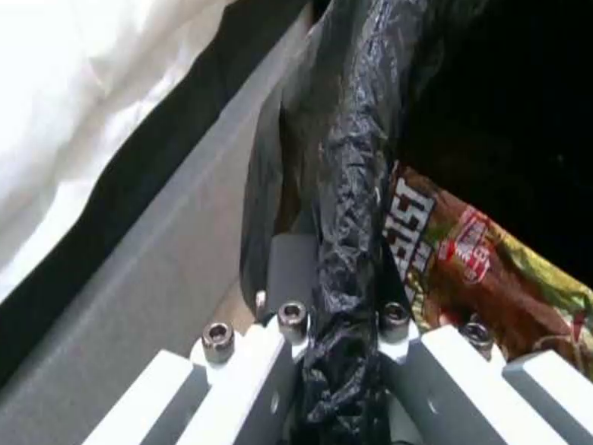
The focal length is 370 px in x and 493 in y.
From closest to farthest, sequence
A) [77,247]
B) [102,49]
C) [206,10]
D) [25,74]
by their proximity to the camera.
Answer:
[25,74] → [102,49] → [77,247] → [206,10]

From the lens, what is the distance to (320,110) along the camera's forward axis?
0.132 meters

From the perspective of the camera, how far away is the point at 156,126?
0.432 metres

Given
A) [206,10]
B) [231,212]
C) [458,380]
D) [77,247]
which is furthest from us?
[231,212]

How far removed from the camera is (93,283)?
372 millimetres

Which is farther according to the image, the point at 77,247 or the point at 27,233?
the point at 77,247

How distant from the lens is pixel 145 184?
42.7cm

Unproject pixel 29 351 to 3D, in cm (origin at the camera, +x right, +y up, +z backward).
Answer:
(-23.4, -8.4, -32.1)

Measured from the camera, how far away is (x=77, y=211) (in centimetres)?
28.6

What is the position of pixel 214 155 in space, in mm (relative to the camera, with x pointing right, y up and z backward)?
(-116, 71, -523)

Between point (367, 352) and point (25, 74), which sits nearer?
point (367, 352)

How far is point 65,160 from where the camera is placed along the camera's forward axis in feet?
0.891

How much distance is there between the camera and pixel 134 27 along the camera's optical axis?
12.77 inches

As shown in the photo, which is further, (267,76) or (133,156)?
(267,76)

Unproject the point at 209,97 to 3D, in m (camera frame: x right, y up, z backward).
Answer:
(-0.123, 0.132, -0.526)

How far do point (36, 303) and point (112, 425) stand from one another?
12.38 inches

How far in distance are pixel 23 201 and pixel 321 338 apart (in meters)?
0.241

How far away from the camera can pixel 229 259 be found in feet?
1.907

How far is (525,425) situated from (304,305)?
53 mm

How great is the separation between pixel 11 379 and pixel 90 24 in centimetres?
23.0

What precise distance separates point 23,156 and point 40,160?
0.014m

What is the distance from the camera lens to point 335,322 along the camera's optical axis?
0.088 m

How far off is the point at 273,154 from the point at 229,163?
407 mm
